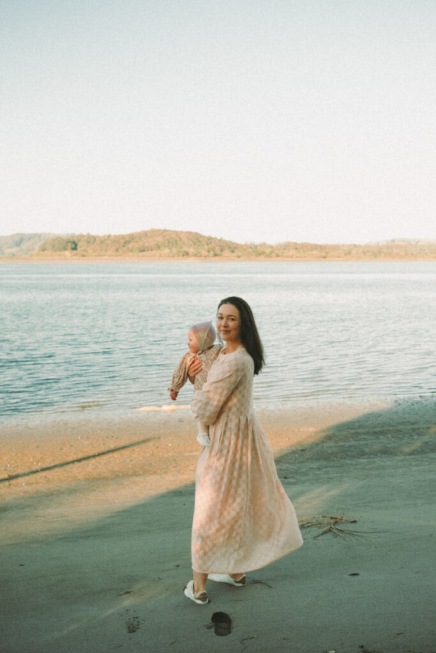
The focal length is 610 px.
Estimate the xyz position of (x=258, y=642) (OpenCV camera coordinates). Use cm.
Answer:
(22, 168, 327)

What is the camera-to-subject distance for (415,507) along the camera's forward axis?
550cm

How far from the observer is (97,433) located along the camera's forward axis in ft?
32.7

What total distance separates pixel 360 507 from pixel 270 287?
2384 inches

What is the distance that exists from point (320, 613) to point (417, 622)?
21.2 inches

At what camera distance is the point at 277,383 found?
14.6 meters

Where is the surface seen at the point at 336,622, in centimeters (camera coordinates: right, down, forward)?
(67, 167, 346)

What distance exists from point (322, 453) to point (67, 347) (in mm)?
16180

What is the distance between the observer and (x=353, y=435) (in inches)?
367

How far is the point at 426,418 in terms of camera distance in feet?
34.4

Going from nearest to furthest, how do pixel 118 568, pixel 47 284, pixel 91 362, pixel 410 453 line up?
pixel 118 568
pixel 410 453
pixel 91 362
pixel 47 284

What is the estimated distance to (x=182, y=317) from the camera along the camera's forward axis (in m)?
34.9

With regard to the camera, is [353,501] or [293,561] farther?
[353,501]

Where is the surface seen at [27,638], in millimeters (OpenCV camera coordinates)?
(-1043, 1713, 3371)

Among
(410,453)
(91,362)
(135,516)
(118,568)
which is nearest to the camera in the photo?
(118,568)

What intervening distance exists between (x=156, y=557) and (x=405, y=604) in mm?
1783

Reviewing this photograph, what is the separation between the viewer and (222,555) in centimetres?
359

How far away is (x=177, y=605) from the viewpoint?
146 inches

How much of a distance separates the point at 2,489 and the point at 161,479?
1.78 m

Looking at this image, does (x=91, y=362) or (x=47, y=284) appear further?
(x=47, y=284)

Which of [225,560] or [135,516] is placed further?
[135,516]

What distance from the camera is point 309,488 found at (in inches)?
253

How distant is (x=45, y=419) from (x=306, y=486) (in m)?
6.26
